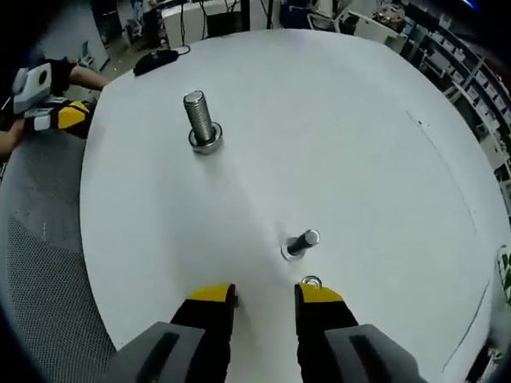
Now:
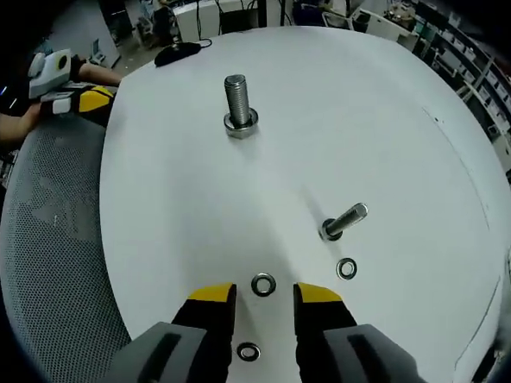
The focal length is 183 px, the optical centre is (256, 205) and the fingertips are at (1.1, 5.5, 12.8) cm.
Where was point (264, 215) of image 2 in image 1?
[228, 232]
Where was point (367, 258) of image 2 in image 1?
[336, 270]
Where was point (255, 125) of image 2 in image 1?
[219, 140]
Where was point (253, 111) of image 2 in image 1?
[218, 126]
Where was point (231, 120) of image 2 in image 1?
[195, 136]
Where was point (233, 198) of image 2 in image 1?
[198, 216]
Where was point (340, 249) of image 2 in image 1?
[304, 267]
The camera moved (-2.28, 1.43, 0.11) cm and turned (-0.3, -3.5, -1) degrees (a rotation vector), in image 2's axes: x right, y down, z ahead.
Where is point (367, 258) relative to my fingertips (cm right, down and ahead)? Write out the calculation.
Same point in image 1: (336, 270)
Lens distortion: too large to triangulate
Depth by eye ~ 13.5 cm
Right of the camera ~ 9.8 cm
Down from the camera ~ 4.7 cm
From the fingertips = (right, down, depth) - fingertips = (9.8, 4.7, 13.5) - (1.1, 5.5, 12.8) = (8.7, -0.8, 0.7) cm
Would the fingertips close on that exact spot? no
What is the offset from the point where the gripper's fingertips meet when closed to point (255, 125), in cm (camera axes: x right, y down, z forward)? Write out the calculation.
Same point in image 1: (219, 140)
Lens distortion: too large to triangulate
Depth by eye ~ 17.0 cm
Right of the camera ~ -0.1 cm
Down from the camera ~ -8.0 cm
From the fingertips = (right, down, depth) - fingertips = (-0.1, -8.0, 17.0) - (1.1, 5.5, 12.8) = (-1.2, -13.5, 4.2) cm
Would the fingertips close on that exact spot? no
